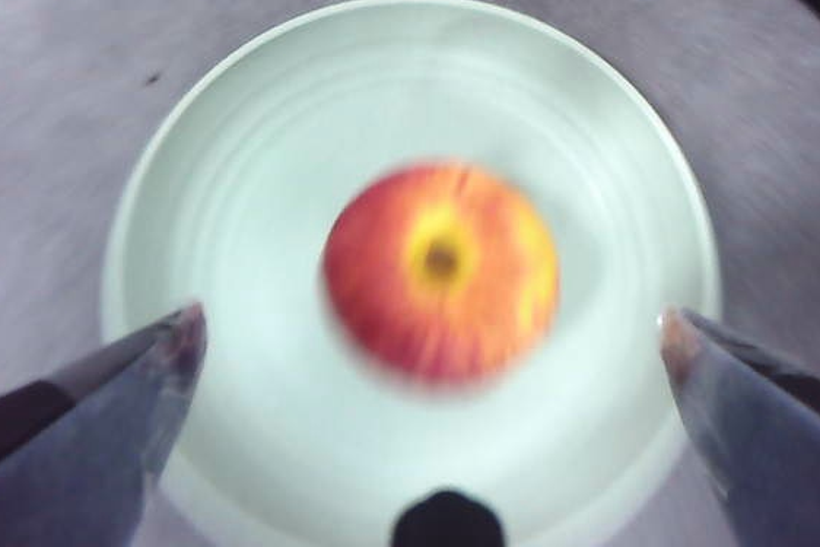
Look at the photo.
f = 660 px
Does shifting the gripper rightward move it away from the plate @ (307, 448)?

yes

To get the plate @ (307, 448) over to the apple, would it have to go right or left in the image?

right

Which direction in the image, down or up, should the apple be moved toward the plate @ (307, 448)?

down

